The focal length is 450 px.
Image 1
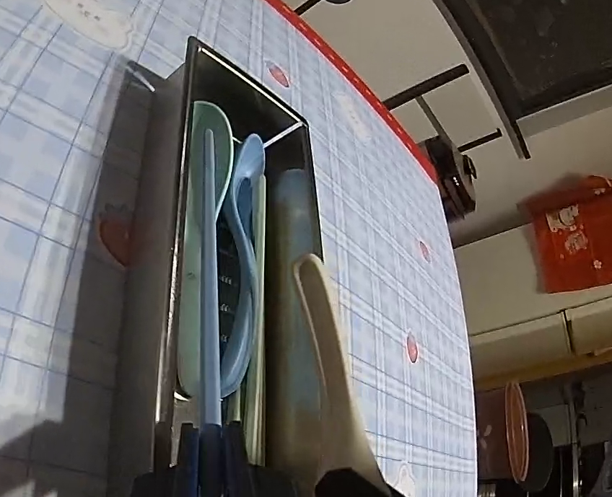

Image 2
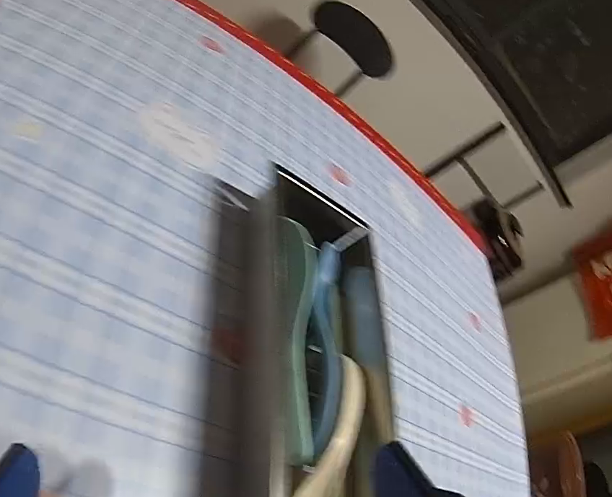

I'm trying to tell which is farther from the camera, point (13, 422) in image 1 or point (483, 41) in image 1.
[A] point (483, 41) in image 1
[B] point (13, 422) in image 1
A
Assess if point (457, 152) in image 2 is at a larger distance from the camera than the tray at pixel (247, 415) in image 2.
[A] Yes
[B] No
A
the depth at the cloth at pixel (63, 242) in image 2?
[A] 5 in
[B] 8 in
B
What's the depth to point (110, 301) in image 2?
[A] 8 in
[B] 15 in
A
